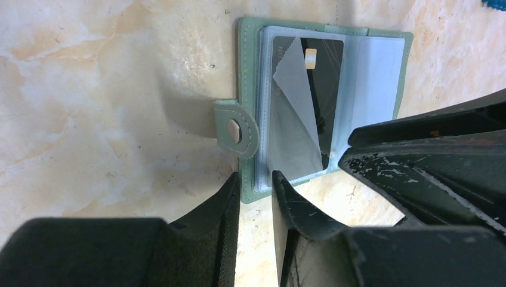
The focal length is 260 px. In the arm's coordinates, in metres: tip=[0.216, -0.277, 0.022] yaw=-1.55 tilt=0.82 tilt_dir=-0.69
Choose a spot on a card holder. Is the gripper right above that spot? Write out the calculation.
Card holder: pixel (241, 112)
Going straight down, the gripper lands at: (252, 174)
Gap right in the picture ≈ -0.019 m
Gap up in the picture ≈ 0.041 m
Picture right, in the arm's axes = (cos(yaw), sin(yaw)) = (cos(-1.55), sin(-1.55)) = (0.021, -1.000)
Picture up, in the arm's axes = (-sin(yaw), cos(yaw)) = (1.000, 0.021)
Move = gap right × picture right + gap up × picture up = -0.019 × (0.021, -1.000) + 0.041 × (1.000, 0.021) = (0.041, 0.020) m
Goal = tip + move = (0.216, -0.277) + (0.041, 0.020) = (0.257, -0.257) m
Length of the move = √(0.041² + 0.020²) = 0.046 m
Lined up (within 0.02 m)? 0.046 ≥ 0.02, so no
